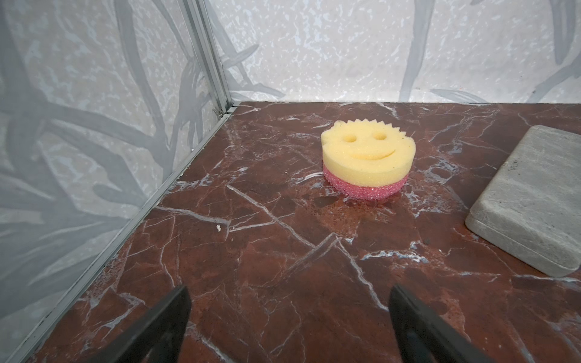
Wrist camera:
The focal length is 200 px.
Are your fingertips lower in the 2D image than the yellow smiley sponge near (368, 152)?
Yes.
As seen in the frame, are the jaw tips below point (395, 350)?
No.
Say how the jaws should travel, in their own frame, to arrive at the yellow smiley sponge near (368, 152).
8.9 centimeters right, 1.4 centimeters up and 15.0 centimeters forward.
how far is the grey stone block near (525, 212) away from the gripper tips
approx 19.8 centimeters
